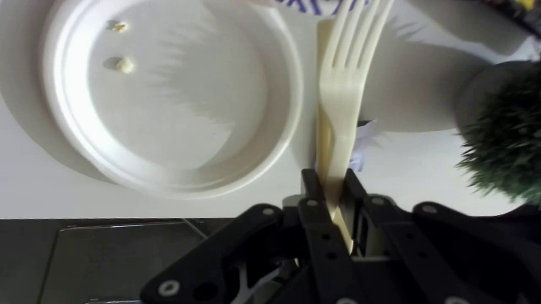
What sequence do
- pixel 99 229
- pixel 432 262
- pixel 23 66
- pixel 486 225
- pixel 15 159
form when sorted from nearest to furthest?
pixel 432 262
pixel 486 225
pixel 23 66
pixel 15 159
pixel 99 229

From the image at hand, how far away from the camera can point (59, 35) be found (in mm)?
249

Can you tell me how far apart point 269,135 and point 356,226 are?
7.52 inches

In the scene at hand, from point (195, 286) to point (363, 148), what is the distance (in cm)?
29.1

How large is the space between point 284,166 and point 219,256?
9.98 inches

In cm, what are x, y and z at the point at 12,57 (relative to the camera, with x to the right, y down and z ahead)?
(-22.1, -8.2, 26.4)

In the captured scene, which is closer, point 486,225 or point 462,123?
point 486,225

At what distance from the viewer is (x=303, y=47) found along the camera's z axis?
0.28 m

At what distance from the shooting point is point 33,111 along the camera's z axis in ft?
0.94

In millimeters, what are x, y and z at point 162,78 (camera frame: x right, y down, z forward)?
(-100, -69, 283)

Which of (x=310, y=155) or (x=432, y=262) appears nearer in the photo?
(x=432, y=262)

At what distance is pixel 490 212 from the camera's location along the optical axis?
416 millimetres

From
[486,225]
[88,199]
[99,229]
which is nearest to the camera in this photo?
[486,225]

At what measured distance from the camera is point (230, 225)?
0.11 m

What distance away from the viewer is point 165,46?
0.27 metres

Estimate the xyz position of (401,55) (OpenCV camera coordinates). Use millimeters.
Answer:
(123, -94, 295)

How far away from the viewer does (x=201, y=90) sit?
0.961 feet

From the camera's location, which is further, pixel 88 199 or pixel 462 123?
pixel 88 199

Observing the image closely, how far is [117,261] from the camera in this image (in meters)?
1.22

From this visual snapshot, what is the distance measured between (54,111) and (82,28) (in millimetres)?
79

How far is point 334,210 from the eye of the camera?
0.529 ft

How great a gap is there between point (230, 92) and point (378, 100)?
0.15m

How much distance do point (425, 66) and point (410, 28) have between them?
0.04 metres
